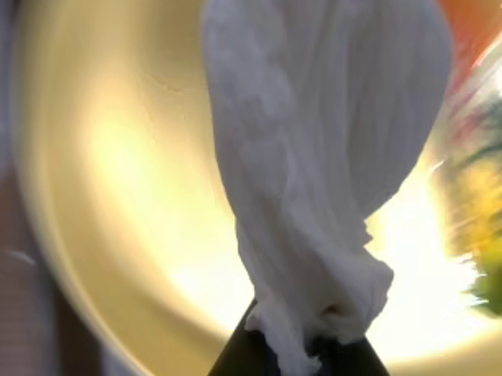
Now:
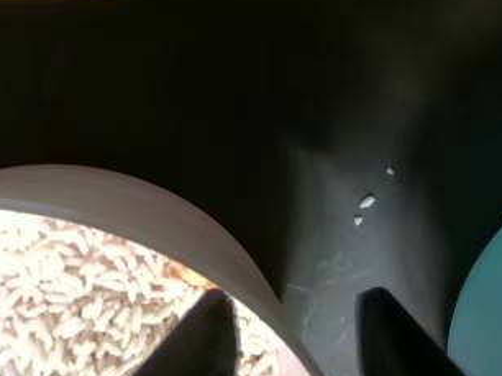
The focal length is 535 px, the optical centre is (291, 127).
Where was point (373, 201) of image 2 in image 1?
out of view
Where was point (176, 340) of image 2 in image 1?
on the gripper
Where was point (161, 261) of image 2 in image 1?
out of view
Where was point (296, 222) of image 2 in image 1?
out of view
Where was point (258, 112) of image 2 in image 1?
out of view
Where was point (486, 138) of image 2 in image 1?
out of view
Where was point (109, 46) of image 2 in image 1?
out of view
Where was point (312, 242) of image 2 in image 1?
out of view
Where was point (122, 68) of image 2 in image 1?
out of view
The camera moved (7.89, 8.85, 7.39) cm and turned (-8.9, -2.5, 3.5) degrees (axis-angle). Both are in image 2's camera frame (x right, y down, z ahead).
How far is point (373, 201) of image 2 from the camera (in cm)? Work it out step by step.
Match in image 1: out of view, so can't triangulate
Depth ~ 12.5 cm
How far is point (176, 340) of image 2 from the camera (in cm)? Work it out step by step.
Match in image 1: it moves with the camera, so can't triangulate
Depth ~ 7.1 cm
